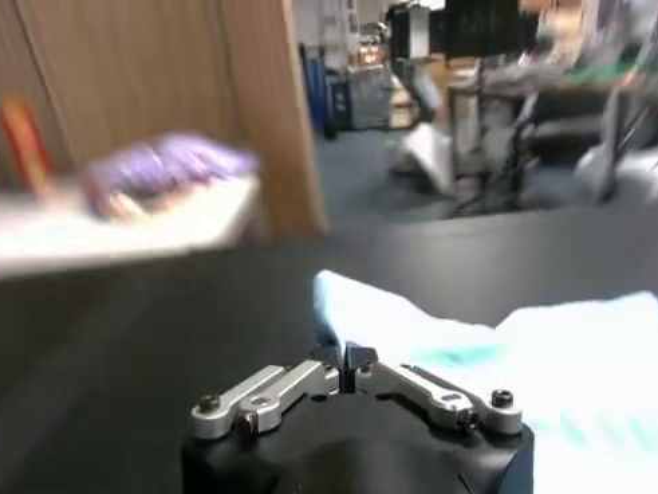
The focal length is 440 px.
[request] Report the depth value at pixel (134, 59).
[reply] 1.172m
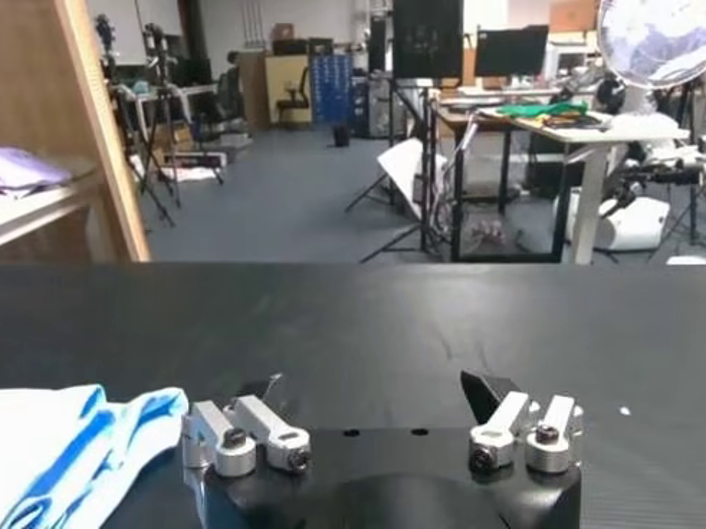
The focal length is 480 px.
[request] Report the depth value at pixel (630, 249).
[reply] 2.470m
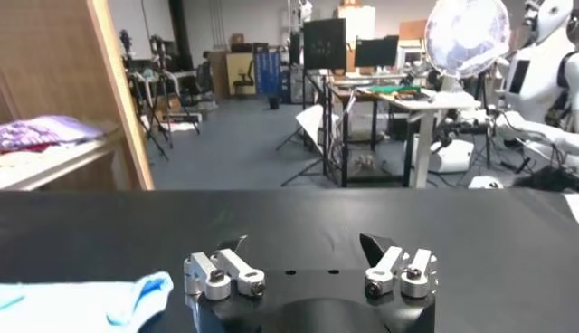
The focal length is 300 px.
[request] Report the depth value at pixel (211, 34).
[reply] 6.897m
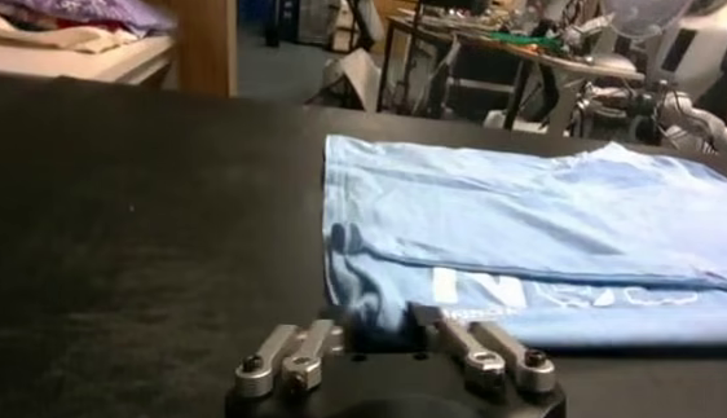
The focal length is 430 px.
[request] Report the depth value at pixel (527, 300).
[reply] 0.272m
